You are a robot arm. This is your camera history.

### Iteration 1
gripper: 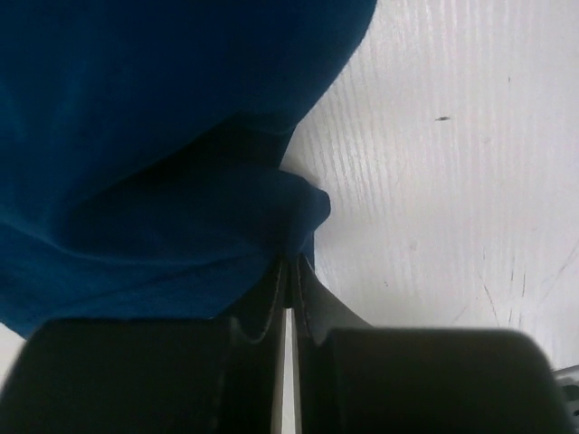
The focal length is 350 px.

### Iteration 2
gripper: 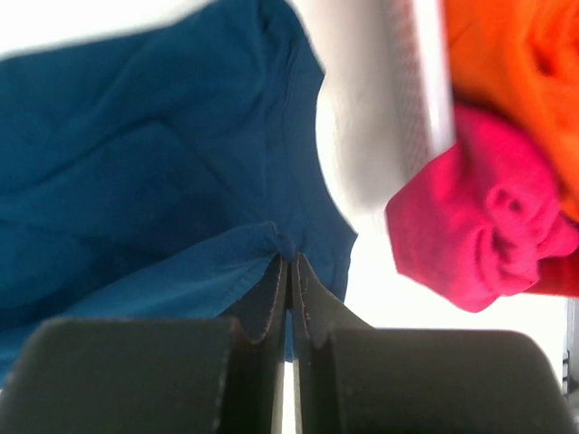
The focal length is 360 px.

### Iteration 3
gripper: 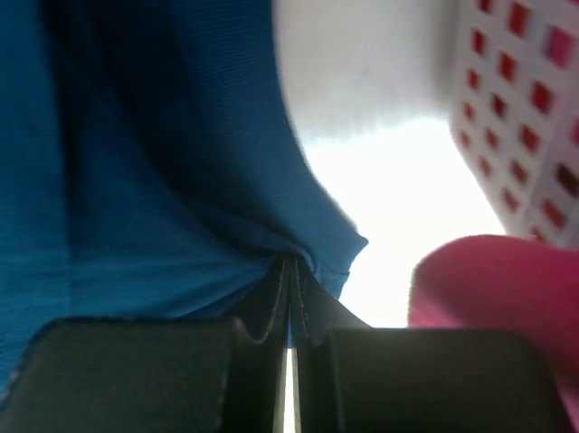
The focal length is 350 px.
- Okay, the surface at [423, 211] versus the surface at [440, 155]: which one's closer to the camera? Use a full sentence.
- The surface at [423, 211] and the surface at [440, 155] differ in depth, and the closer of them is the surface at [440, 155].
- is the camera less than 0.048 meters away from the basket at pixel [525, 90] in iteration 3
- no
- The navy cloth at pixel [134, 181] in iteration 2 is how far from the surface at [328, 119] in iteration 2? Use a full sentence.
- The estimated distance from the navy cloth at pixel [134, 181] in iteration 2 to the surface at [328, 119] in iteration 2 is 0.151 meters.
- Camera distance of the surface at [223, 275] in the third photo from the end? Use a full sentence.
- Along the camera's viewing axis, the surface at [223, 275] in the third photo from the end is 0.156 meters out.
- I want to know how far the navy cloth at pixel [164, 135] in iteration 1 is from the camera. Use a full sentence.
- Along the camera's viewing axis, the navy cloth at pixel [164, 135] in iteration 1 is 0.120 meters out.
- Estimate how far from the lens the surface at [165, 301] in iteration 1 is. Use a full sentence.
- From the lens, the surface at [165, 301] in iteration 1 is about 0.162 meters away.
